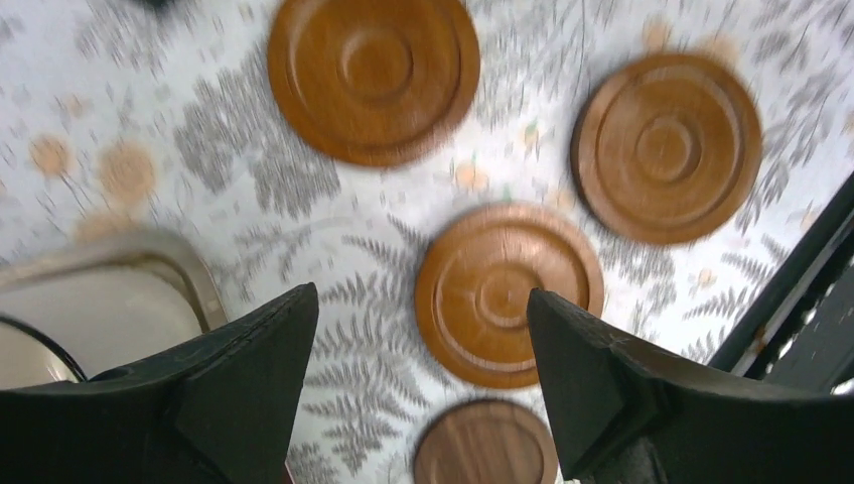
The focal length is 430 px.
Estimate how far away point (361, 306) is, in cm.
25.0
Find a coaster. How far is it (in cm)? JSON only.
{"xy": [668, 130], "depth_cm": 24.4}
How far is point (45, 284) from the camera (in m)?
0.177
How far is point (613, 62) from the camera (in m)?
0.243
